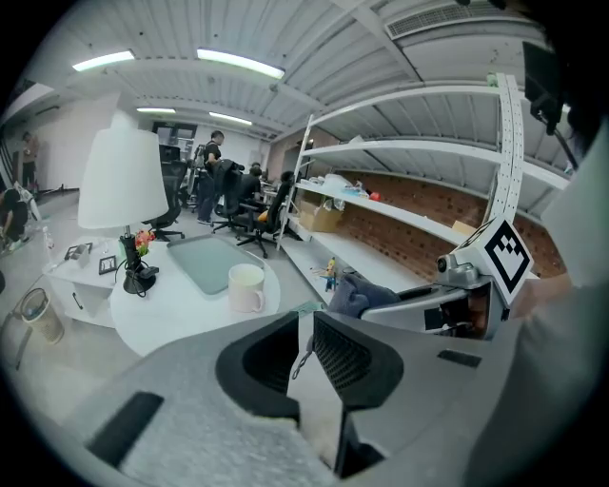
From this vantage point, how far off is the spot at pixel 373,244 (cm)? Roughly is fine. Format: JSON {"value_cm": 152}
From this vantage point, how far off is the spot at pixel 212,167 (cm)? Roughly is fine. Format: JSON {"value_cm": 176}
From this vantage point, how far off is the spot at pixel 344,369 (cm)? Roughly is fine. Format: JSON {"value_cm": 7}
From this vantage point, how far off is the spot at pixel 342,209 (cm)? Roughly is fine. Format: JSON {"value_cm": 108}
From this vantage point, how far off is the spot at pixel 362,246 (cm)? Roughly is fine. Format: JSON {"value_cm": 141}
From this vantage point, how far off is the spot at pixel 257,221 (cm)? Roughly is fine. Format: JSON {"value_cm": 174}
